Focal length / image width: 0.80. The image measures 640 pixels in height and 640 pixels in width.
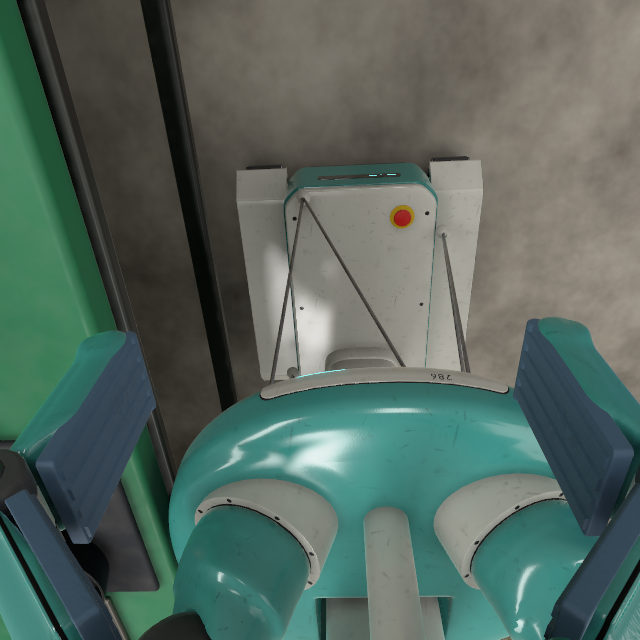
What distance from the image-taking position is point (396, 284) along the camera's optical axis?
1.09 m

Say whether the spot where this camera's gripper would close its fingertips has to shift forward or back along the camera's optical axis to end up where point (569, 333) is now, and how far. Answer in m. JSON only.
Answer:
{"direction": "back", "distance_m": 0.018}

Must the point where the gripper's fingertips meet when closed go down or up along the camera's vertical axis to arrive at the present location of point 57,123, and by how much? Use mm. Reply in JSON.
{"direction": "up", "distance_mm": 175}

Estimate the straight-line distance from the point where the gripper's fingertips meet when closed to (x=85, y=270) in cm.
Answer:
40.4

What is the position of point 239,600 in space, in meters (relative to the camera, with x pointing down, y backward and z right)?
(0.259, -0.482, -0.074)

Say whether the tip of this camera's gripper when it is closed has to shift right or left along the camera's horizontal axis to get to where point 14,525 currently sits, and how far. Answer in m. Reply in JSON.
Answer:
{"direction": "left", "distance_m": 0.056}

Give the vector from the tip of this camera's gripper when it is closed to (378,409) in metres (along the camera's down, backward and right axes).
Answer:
(0.080, -0.395, 0.057)

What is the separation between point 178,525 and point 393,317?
654 mm

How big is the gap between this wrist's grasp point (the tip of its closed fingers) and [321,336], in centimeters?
102.8

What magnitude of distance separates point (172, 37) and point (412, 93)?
52.6 cm

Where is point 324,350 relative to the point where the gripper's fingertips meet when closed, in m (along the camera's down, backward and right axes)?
(0.058, -1.048, 0.008)

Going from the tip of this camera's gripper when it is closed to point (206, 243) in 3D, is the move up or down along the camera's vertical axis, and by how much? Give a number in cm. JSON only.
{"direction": "up", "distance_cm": 15.0}

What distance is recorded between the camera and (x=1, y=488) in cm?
8.9

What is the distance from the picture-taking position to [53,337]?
491 mm

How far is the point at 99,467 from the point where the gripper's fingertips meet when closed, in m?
0.06

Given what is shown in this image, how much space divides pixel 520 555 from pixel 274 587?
0.24 metres

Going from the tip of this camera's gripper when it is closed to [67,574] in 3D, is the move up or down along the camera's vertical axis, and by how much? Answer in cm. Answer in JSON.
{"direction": "down", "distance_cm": 2.6}

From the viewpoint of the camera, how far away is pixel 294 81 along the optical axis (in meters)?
1.09

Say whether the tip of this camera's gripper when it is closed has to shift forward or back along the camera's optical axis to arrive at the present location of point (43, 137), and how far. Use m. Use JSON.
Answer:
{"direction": "forward", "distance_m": 0.276}

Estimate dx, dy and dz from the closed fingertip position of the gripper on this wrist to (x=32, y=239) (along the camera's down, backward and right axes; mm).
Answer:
(-79, -302, -244)
